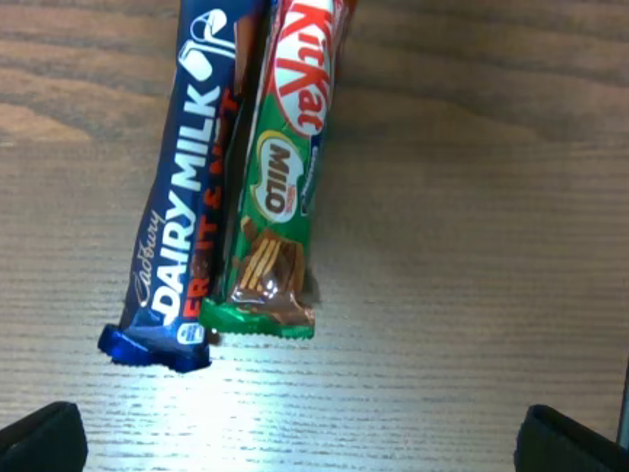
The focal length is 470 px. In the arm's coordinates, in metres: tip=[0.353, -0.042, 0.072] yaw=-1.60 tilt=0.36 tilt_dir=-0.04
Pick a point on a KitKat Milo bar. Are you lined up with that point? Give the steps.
KitKat Milo bar: pixel (257, 305)
Where the gripper would land: (291, 345)
Gap right in the picture ≈ -0.011 m
Gap up in the picture ≈ 0.014 m
Picture right, in the arm's axes = (cos(yaw), sin(yaw)) = (cos(-1.60), sin(-1.60)) = (-0.029, -1.000)
Picture up, in the arm's axes = (-sin(yaw), cos(yaw)) = (1.000, -0.029)
Move = gap right * picture right + gap up * picture up = -0.011 * (-0.029, -1.000) + 0.014 * (1.000, -0.029) = (0.014, 0.011) m
Target = tip + move = (0.353, -0.042) + (0.014, 0.011) = (0.367, -0.031) m
Length of the move = sqrt(0.014^2 + 0.011^2) = 0.018 m
Lined up (within 0.02 m)? 0.018 < 0.02, so yes
